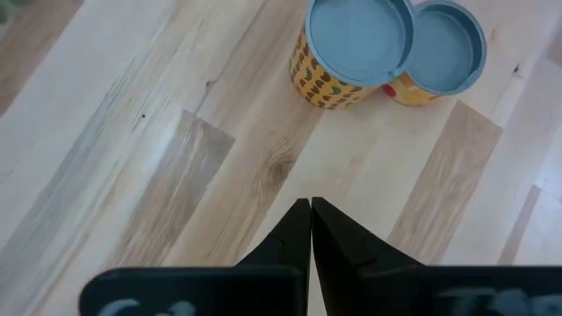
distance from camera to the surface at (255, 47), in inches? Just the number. 7.9
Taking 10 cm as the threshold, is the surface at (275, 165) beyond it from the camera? yes
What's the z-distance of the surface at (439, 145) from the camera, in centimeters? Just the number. 21.8
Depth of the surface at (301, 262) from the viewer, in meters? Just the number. 0.060
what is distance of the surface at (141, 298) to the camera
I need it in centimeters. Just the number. 3.6
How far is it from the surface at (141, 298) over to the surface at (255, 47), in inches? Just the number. 7.5
